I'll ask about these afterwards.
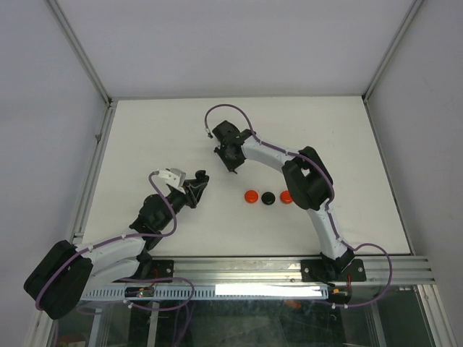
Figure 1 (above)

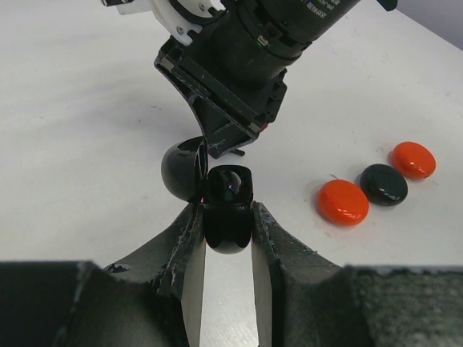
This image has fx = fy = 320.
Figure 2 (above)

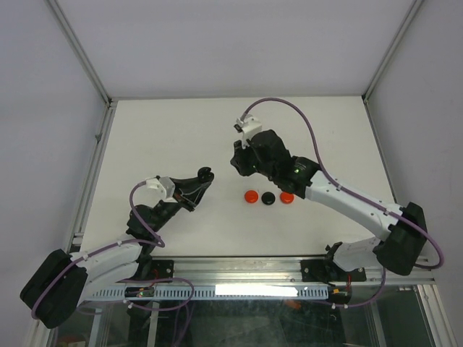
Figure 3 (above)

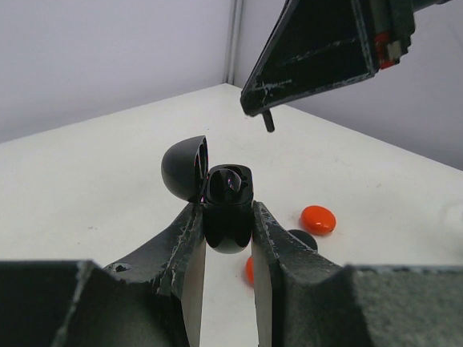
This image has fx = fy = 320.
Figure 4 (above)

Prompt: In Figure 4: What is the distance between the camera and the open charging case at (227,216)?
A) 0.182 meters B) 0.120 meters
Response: B

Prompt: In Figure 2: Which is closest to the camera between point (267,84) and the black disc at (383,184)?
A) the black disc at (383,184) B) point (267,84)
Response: B

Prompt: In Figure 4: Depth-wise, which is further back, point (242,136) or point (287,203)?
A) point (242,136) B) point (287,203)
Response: A

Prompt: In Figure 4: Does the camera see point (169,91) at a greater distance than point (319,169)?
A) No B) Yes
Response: B

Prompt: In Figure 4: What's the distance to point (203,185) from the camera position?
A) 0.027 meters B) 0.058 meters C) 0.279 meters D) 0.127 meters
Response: D

